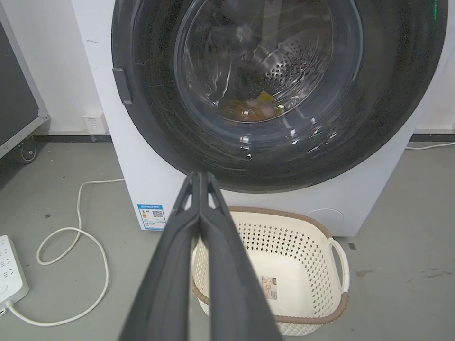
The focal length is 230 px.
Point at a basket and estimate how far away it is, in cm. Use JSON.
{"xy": [290, 243], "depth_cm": 59.5}
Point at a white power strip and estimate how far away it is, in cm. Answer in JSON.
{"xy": [3, 282], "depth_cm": 58.9}
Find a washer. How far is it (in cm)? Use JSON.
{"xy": [268, 93], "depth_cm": 44.8}
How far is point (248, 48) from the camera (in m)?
0.402
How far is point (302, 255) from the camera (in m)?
0.590
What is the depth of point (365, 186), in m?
0.520
